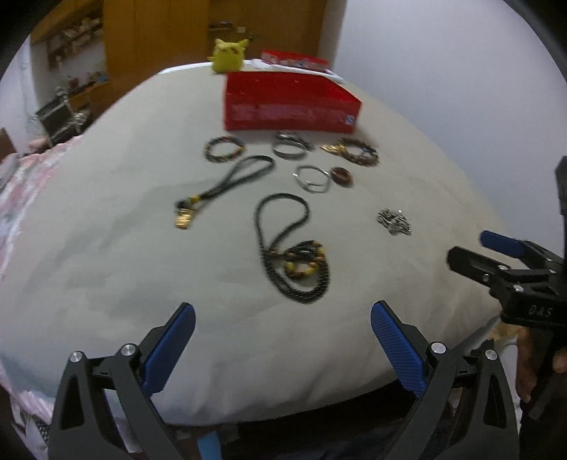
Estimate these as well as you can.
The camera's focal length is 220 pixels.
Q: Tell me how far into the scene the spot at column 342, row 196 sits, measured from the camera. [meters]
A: It's roughly 0.249 m from the lens.
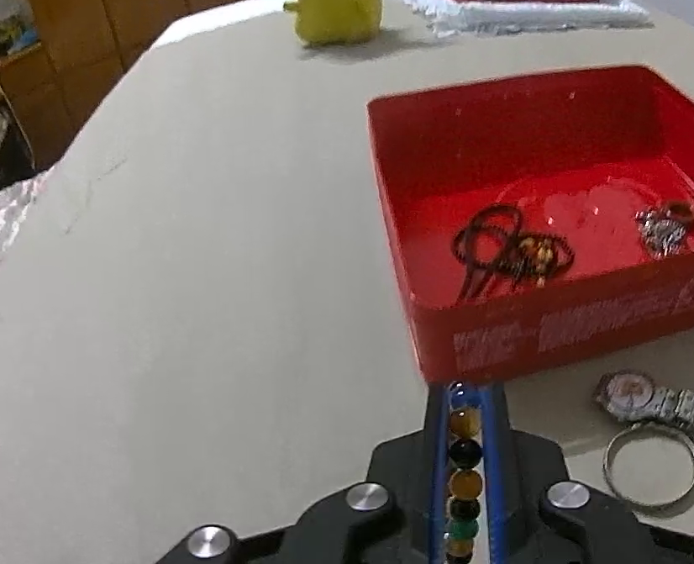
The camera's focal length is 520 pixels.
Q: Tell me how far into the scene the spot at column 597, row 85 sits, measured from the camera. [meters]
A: It's roughly 0.380 m from the lens.
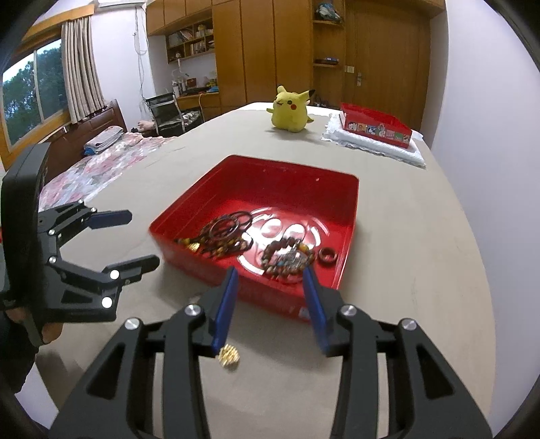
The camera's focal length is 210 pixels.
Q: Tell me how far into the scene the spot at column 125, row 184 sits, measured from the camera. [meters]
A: It's roughly 0.473 m from the lens.
